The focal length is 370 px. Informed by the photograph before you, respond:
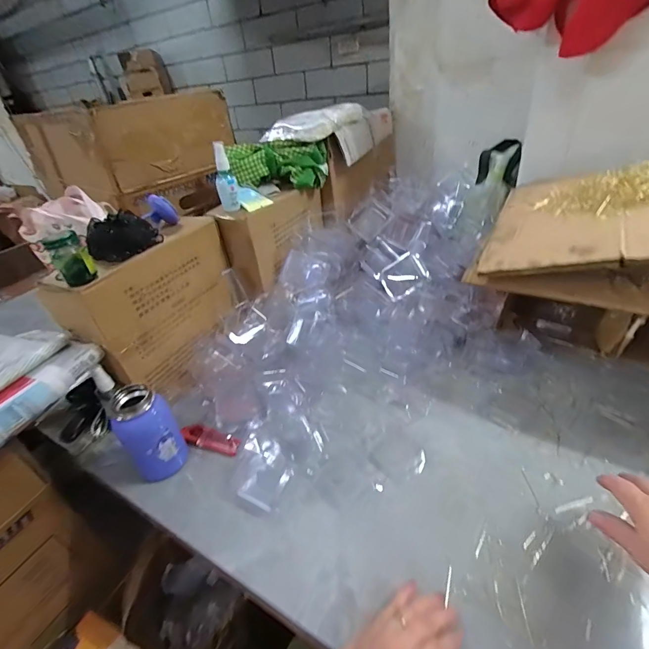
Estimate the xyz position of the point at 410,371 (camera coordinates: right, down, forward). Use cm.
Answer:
(15.3, 8.3, 64.7)

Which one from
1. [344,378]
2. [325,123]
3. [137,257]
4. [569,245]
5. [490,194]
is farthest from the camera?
[490,194]

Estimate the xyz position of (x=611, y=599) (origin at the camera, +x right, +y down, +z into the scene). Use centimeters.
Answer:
(29.9, 28.6, 38.1)

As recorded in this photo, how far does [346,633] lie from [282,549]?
114 millimetres

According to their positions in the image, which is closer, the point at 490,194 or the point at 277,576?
the point at 277,576

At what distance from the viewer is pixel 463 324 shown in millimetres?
718

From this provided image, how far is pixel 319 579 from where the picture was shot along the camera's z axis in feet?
1.382

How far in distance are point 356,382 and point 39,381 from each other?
1.574ft

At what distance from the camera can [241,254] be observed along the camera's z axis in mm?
733

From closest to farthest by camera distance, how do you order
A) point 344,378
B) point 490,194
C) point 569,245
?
point 569,245 → point 344,378 → point 490,194

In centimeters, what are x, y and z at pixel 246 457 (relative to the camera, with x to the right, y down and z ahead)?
(-12.0, 20.5, 56.5)

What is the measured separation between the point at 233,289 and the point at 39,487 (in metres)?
0.454

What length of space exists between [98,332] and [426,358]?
0.545 meters

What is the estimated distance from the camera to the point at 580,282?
51.8 cm

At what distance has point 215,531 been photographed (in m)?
0.484

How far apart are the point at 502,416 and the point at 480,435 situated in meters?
0.058

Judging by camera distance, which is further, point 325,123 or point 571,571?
point 325,123

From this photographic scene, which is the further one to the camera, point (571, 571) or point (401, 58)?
point (401, 58)

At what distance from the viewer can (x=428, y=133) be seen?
40.89 inches

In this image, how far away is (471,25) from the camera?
2.799ft

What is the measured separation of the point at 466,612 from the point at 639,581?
0.607 feet

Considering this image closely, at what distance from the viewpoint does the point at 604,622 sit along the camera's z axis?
14.53 inches

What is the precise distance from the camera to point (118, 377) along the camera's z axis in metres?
0.621
